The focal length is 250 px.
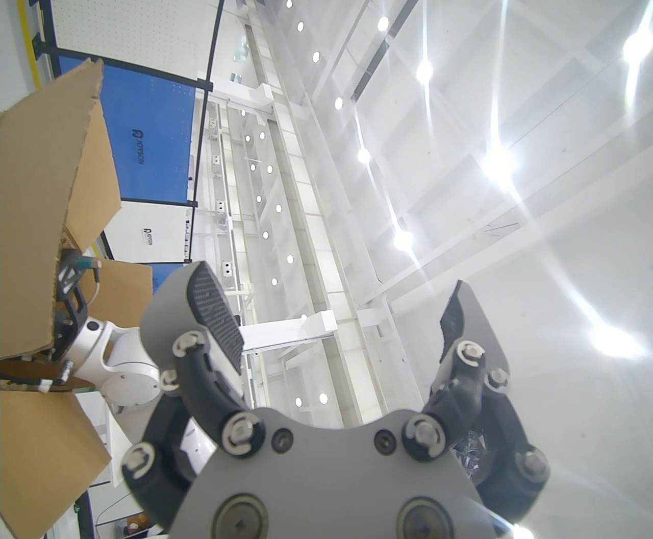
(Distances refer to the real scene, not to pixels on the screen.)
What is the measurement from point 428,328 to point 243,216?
6.209m

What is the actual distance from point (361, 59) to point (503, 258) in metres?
4.935

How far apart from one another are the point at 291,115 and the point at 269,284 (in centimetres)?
489.8

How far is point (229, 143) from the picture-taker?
7.902m

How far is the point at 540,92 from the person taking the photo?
114.73 inches

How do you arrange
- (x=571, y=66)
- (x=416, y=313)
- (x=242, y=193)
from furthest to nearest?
(x=242, y=193) → (x=416, y=313) → (x=571, y=66)

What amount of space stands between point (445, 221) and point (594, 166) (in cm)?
195.6

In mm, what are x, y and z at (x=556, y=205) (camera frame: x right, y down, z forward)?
(2867, -812, 2976)

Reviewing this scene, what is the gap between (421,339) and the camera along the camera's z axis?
4.576 m

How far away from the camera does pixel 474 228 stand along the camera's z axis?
147.26 inches

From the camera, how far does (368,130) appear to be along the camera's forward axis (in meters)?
5.187

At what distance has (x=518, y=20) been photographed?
2910 millimetres

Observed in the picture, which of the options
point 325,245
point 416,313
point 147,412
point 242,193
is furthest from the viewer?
point 242,193

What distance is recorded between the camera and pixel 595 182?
2.618 meters

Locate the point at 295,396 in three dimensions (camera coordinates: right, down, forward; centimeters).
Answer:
(-103.0, 347.2, 658.2)

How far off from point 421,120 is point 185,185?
13.016ft

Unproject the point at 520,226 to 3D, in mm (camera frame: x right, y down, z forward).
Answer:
(2612, -597, 3315)

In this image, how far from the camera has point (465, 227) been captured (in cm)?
388.7

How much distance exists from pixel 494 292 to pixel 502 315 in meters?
0.357

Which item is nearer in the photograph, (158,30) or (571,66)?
(158,30)

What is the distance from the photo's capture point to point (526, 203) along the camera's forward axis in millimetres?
3231

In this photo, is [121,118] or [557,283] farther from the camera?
[557,283]

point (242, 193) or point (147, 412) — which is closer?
point (147, 412)
